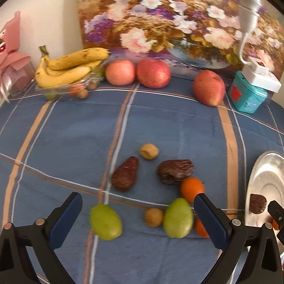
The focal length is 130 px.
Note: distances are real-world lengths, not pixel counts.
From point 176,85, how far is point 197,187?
0.784 ft

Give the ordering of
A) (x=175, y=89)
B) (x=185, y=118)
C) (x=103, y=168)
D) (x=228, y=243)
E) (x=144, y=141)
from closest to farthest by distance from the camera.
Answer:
(x=228, y=243), (x=103, y=168), (x=144, y=141), (x=185, y=118), (x=175, y=89)

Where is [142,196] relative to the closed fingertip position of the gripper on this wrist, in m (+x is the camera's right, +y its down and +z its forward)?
(0.006, 0.029, 0.047)

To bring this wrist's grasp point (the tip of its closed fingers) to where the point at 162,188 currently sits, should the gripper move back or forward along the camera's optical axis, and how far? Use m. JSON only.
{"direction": "forward", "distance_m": 0.052}

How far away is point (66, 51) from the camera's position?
330 millimetres

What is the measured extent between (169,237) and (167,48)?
369 millimetres

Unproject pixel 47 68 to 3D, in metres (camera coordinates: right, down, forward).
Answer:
(-0.243, -0.203, 0.249)

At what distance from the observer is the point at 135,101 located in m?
0.26

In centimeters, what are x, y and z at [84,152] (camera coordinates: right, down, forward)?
(-9.5, 1.6, 20.8)

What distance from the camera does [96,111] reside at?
250mm

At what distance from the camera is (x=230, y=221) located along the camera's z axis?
5.9cm

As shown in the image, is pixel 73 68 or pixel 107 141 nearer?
pixel 107 141

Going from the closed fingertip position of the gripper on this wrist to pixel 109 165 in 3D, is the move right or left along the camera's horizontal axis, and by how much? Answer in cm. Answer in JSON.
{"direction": "left", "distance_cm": 4.3}

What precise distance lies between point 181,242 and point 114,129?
0.681 ft

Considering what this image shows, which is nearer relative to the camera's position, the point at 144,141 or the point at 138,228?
the point at 138,228

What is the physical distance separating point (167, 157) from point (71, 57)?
0.29 m

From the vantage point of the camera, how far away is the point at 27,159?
0.657 feet

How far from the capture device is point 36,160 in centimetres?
20.0

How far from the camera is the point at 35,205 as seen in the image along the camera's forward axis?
0.16m

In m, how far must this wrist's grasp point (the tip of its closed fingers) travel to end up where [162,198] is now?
0.07

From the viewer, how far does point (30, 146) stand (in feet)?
0.71

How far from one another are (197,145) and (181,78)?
20.1 centimetres

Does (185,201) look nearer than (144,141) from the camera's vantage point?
Yes

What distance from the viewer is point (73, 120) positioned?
9.57 inches

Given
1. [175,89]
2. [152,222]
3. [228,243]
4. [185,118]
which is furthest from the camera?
[175,89]

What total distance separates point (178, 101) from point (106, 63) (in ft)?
0.61

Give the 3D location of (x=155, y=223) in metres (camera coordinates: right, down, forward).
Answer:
(0.017, 0.098, 0.141)
